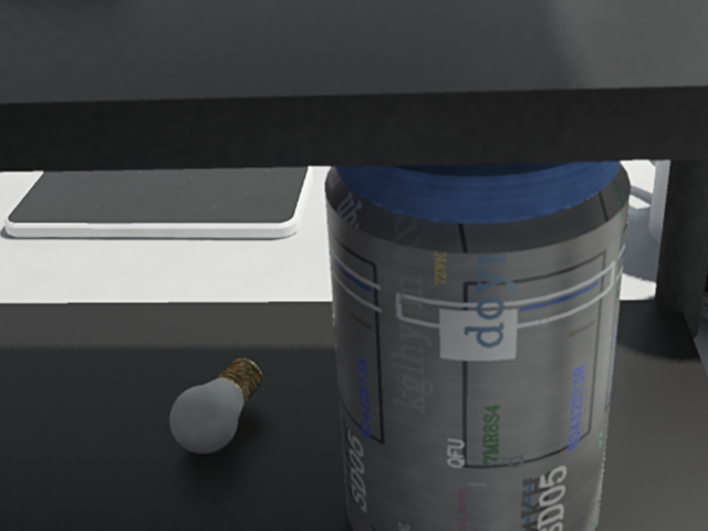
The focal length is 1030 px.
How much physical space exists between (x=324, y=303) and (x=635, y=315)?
128 mm

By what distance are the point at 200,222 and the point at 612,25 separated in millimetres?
327

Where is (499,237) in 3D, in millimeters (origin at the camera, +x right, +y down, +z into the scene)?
(33, -6, 238)

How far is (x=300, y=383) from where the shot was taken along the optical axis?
392mm

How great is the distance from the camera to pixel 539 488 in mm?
277

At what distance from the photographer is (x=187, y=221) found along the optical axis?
525mm

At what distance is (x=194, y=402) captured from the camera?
349mm

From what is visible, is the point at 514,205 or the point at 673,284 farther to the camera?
the point at 673,284

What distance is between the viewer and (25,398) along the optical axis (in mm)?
392

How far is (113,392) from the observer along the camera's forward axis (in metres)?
0.39

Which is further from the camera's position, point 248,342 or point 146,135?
point 248,342

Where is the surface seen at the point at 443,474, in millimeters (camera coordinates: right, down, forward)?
(23, 55, 273)

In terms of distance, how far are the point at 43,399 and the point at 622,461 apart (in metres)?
0.21

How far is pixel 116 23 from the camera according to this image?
0.807 ft

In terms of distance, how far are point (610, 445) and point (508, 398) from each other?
0.11 metres

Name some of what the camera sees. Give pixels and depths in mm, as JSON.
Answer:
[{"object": "bulb", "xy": [214, 408], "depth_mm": 348}, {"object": "jar", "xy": [476, 341], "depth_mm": 249}, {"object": "phone", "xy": [164, 204], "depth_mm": 543}]

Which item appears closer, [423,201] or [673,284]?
[423,201]

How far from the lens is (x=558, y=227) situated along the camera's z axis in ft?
0.79
